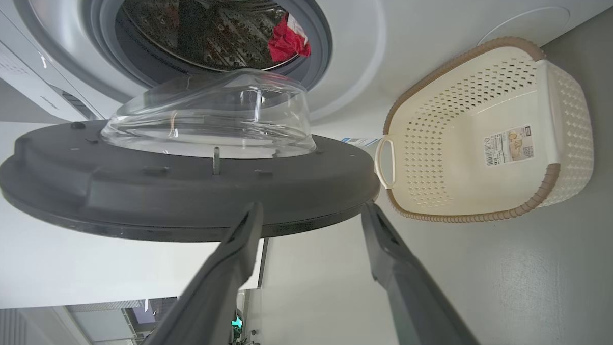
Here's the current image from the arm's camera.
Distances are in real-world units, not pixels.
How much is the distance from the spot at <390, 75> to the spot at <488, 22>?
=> Approx. 144 millimeters.
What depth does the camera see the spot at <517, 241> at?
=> Approx. 424 millimeters.
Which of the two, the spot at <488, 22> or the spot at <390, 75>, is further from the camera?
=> The spot at <390, 75>.
